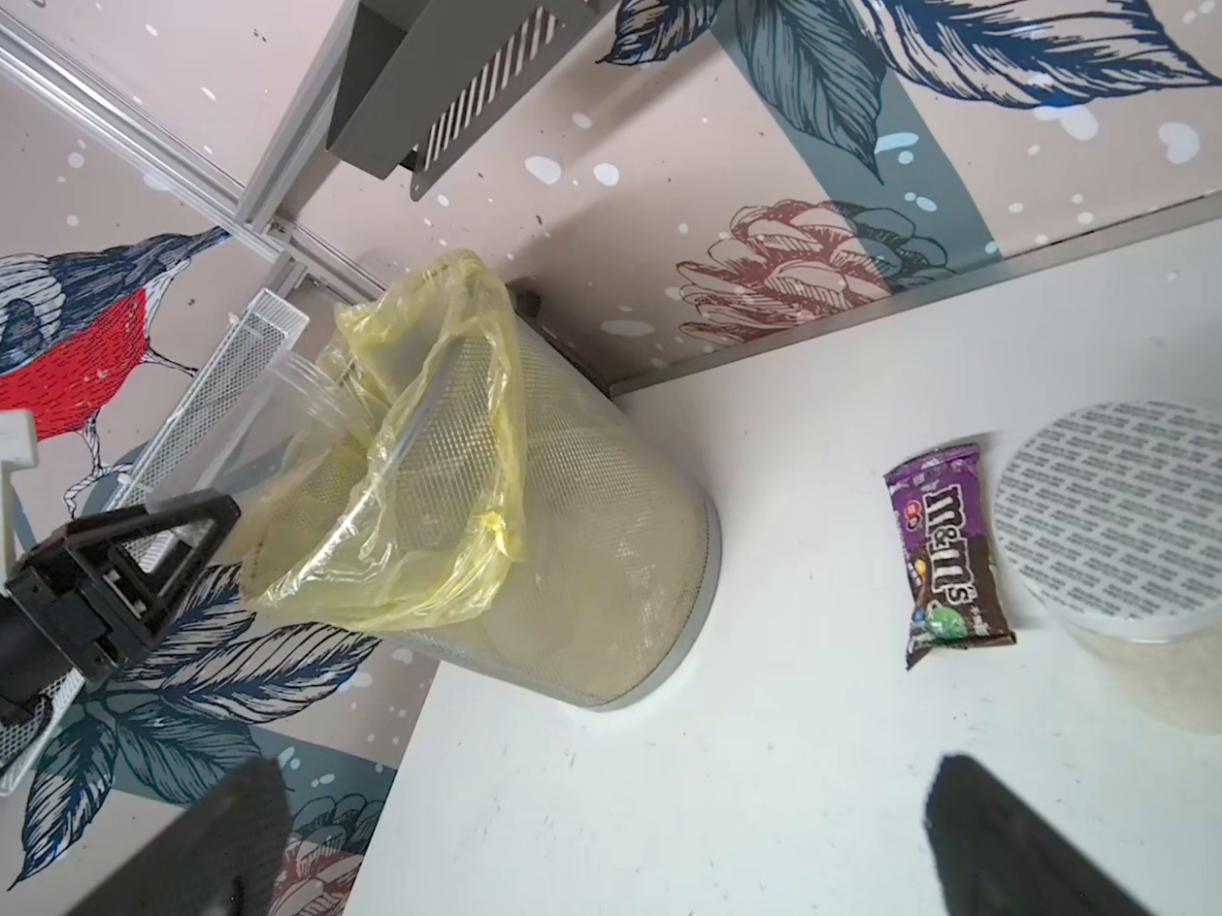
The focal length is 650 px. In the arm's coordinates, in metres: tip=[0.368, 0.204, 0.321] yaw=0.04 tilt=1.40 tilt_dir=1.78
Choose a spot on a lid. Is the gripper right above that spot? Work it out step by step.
Lid: pixel (1139, 499)
Going straight down, the gripper lands: below the image
Gap right in the image ≈ 0.086 m
Gap up in the image ≈ 0.120 m
Image right, in the arm's axes = (cos(yaw), sin(yaw)) = (cos(0.04), sin(0.04)) = (0.999, 0.040)
Image up, in the arm's axes = (-sin(yaw), cos(yaw)) = (-0.040, 0.999)
Move = gap right × image right + gap up × image up = 0.086 × (0.999, 0.040) + 0.120 × (-0.040, 0.999) = (0.081, 0.123) m
Target = tip + move = (0.368, 0.204) + (0.081, 0.123) = (0.449, 0.327) m
Length of the move = √(0.081² + 0.123²) = 0.147 m
Lined up (within 0.02 m)? 0.147 ≥ 0.02, so no
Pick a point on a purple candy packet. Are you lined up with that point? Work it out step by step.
Purple candy packet: pixel (938, 507)
Going straight down, the gripper lands: below the image
Gap right in the image ≈ 0.007 m
Gap up in the image ≈ 0.228 m
Image right, in the arm's axes = (cos(yaw), sin(yaw)) = (cos(0.04), sin(0.04)) = (0.999, 0.040)
Image up, in the arm's axes = (-sin(yaw), cos(yaw)) = (-0.040, 0.999)
Move = gap right × image right + gap up × image up = 0.007 × (0.999, 0.040) + 0.228 × (-0.040, 0.999) = (-0.002, 0.228) m
Target = tip + move = (0.368, 0.204) + (-0.002, 0.228) = (0.366, 0.432) m
Length of the move = √((-0.002)² + 0.228²) = 0.228 m
Lined up (within 0.02 m)? 0.228 ≥ 0.02, so no
